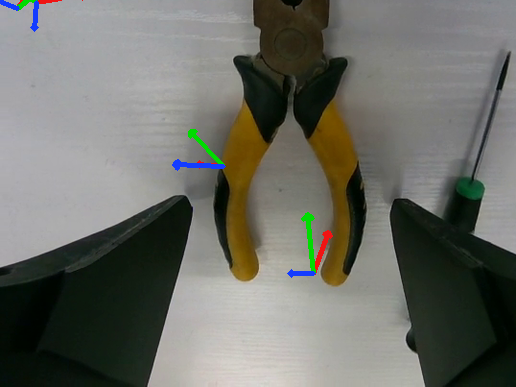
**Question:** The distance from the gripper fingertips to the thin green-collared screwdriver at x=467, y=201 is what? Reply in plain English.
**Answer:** From the end effector fingertips to the thin green-collared screwdriver at x=467, y=201 it is 6.8 centimetres.

